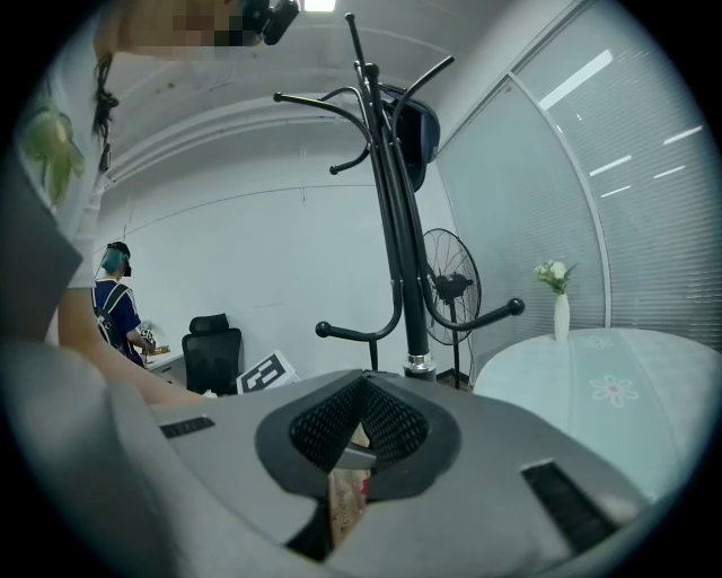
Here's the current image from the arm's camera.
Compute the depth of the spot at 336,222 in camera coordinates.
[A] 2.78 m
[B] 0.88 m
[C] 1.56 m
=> C
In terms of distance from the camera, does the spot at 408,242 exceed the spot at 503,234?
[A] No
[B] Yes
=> A
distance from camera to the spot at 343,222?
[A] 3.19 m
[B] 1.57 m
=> B
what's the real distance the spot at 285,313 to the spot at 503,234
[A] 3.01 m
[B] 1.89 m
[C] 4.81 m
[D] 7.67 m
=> B
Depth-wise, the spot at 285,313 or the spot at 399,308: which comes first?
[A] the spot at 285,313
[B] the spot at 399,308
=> B
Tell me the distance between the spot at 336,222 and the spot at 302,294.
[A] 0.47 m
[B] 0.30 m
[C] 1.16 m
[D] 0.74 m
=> D
